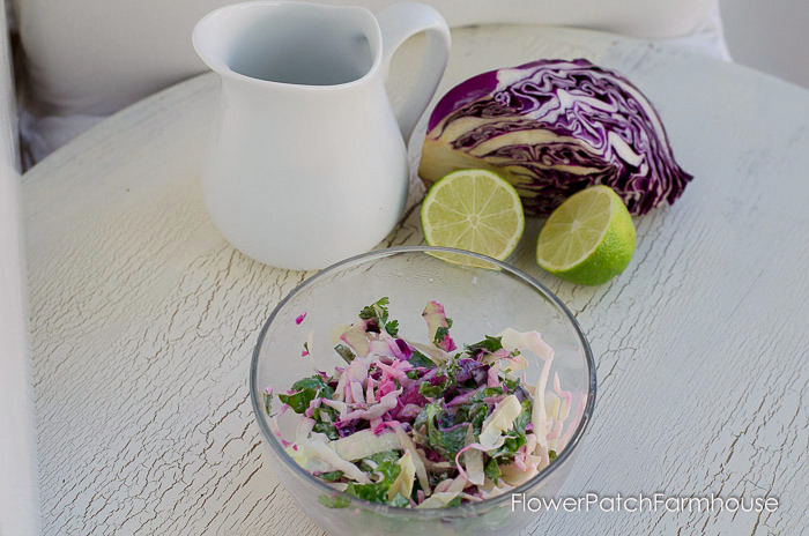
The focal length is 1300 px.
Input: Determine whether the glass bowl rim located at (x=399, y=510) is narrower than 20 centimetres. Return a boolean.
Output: true
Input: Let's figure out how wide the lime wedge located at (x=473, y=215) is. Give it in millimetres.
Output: I'd say 48 millimetres.
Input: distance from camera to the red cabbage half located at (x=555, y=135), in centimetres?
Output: It's roughly 65.8 centimetres from the lens.
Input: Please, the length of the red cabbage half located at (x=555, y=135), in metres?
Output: around 0.139 metres
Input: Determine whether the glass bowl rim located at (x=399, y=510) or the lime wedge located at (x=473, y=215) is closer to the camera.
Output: The glass bowl rim is the nearer one.
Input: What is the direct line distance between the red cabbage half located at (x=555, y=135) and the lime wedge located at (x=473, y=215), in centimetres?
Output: Best guess: 5.8 centimetres.
